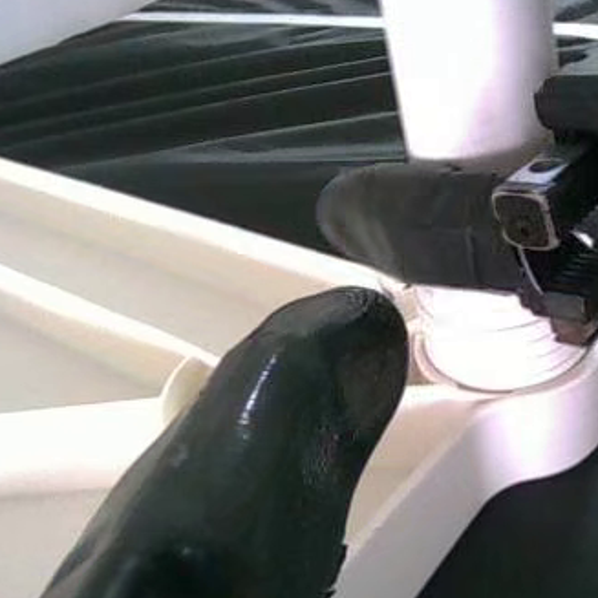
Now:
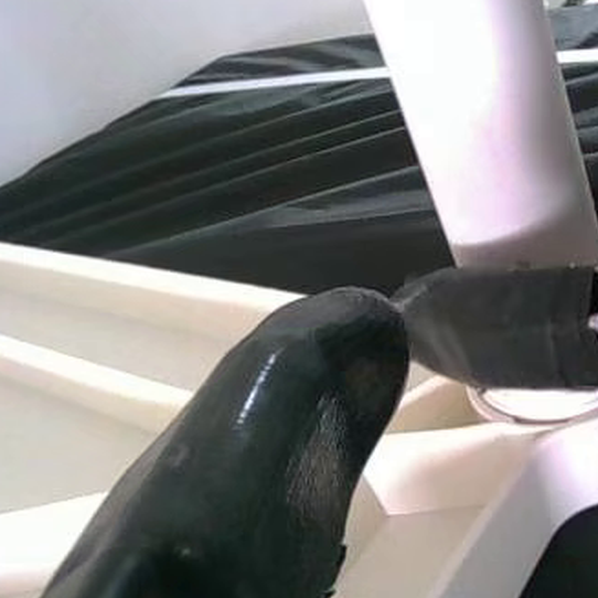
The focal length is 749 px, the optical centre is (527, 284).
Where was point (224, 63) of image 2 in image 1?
out of view
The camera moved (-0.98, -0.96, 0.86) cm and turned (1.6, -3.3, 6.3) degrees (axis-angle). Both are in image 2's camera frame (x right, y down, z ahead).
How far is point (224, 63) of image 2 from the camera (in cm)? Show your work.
Same point in image 1: out of view, so can't triangulate
Depth by eye ≈ 84.5 cm
